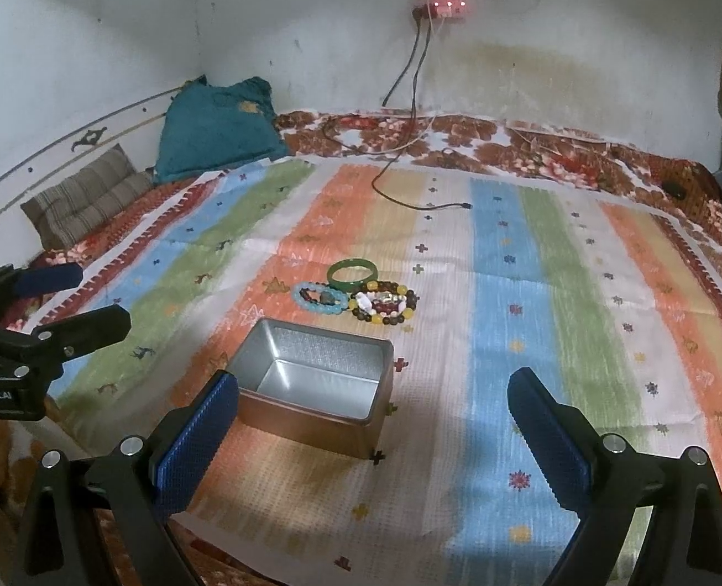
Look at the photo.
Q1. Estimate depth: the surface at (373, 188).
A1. Its depth is about 0.702 m.

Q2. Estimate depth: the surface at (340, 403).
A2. Its depth is about 0.329 m.

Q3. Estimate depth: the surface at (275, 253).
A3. Its depth is about 0.531 m.

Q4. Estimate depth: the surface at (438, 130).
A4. Its depth is about 0.945 m.

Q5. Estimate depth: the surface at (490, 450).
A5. Its depth is about 0.275 m.

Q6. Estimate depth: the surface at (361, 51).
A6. Its depth is about 0.928 m.

